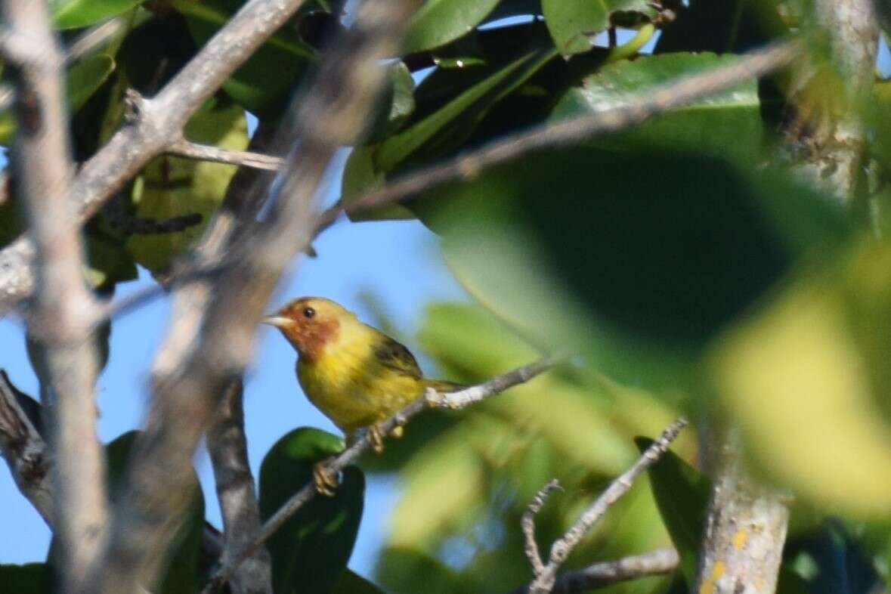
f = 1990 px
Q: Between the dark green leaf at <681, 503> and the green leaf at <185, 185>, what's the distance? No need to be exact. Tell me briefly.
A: approx 280mm
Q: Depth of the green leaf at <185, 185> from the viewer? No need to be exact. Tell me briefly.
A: It's 874mm away.
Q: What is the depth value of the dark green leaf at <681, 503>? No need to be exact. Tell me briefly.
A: Estimated at 721mm.
